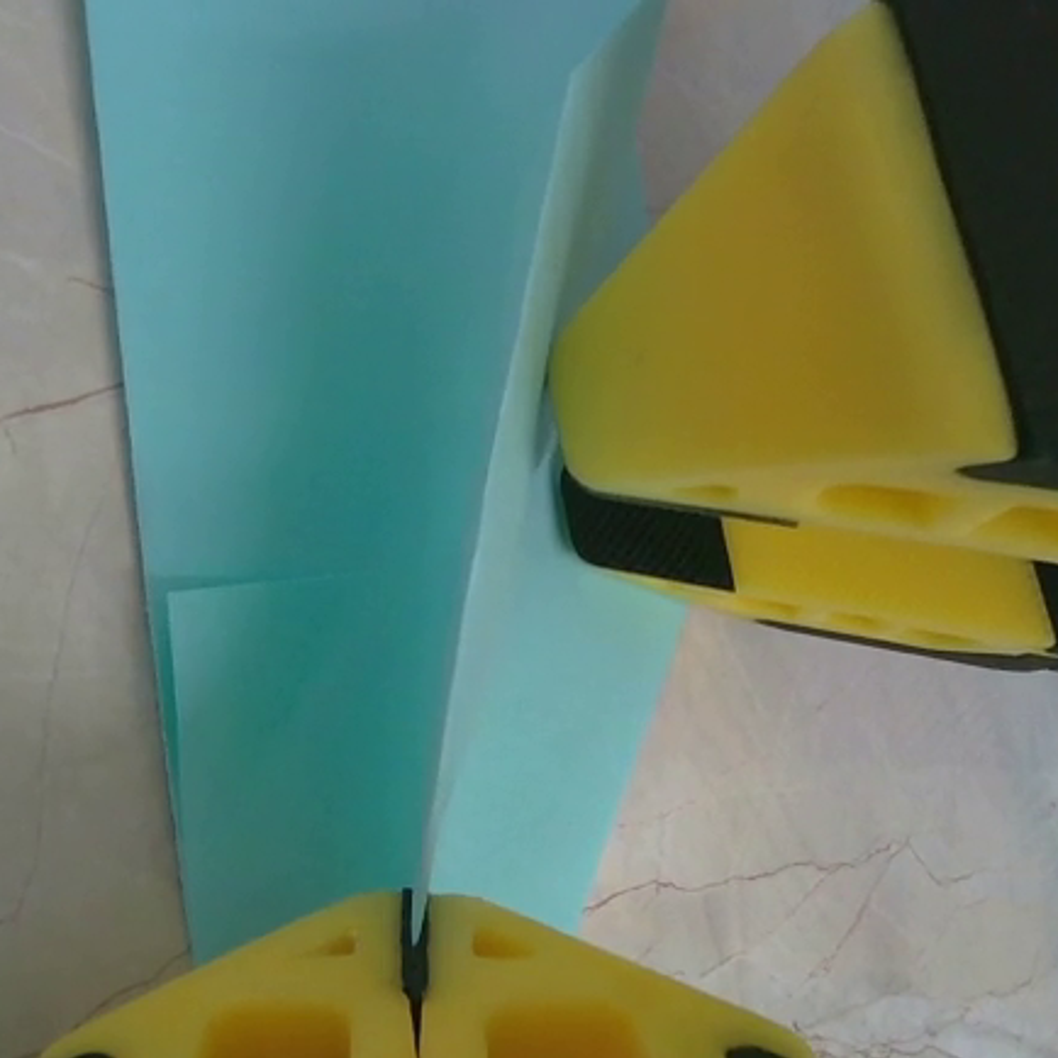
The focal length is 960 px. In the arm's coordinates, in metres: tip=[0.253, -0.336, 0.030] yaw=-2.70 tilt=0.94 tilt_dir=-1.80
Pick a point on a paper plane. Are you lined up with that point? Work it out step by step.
Paper plane: pixel (303, 366)
Spot straight below the gripper: (342, 938)
Gap right in the picture ≈ -0.008 m
Gap up in the picture ≈ 0.062 m
Picture right, in the arm's axes = (cos(yaw), sin(yaw)) = (cos(-2.70), sin(-2.70)) = (-0.904, -0.427)
Picture up, in the arm's axes = (-sin(yaw), cos(yaw)) = (0.427, -0.904)
Move = gap right × picture right + gap up × picture up = -0.008 × (-0.904, -0.427) + 0.062 × (0.427, -0.904) = (0.034, -0.053) m
New position = tip + move = (0.253, -0.336) + (0.034, -0.053) = (0.287, -0.389) m
Length of the move = √(0.034² + (-0.053)²) = 0.063 m
Lined up (within 0.02 m)? 0.063 ≥ 0.02, so no
